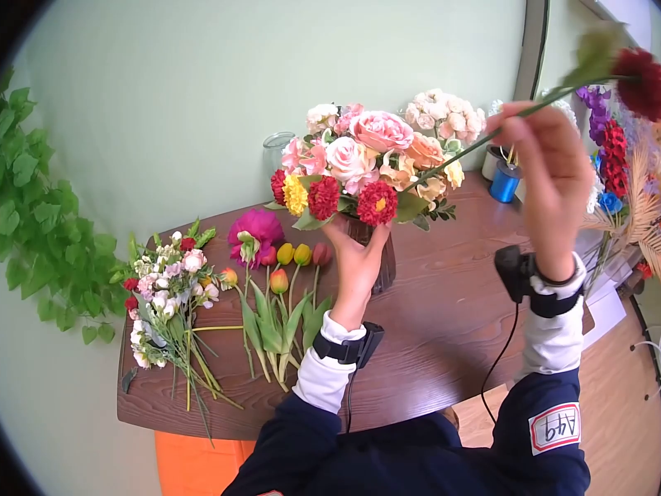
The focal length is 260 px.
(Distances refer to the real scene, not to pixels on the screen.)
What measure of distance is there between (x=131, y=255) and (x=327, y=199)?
635 mm

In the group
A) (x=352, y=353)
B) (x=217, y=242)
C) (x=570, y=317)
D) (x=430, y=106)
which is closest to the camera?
(x=570, y=317)

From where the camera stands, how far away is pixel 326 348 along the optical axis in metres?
0.304

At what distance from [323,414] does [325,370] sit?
0.073 metres

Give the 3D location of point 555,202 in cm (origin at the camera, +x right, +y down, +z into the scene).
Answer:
(14.3, -3.1, 11.4)

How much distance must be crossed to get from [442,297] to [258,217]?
43.2cm

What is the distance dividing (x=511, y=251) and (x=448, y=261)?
318 mm

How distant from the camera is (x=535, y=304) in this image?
181 millimetres

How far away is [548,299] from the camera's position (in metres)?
0.160

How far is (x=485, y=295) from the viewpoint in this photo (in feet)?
1.449

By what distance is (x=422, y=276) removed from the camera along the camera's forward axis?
1.643 ft

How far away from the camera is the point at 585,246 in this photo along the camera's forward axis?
0.621 metres

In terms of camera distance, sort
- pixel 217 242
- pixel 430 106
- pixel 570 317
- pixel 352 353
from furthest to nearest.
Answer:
pixel 217 242 > pixel 430 106 > pixel 352 353 > pixel 570 317

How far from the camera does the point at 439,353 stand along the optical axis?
397 millimetres

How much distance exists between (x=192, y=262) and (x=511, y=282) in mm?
513

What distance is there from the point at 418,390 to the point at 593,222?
2.523 feet

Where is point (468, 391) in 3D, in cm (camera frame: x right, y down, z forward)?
(24.1, 25.8, 35.3)

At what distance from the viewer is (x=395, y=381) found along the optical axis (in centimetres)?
38.0

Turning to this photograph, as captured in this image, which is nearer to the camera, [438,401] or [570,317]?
[570,317]

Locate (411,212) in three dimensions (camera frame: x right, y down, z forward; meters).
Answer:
(0.087, -0.039, 0.265)

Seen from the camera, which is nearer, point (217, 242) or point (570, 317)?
point (570, 317)

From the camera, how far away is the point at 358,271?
307 millimetres
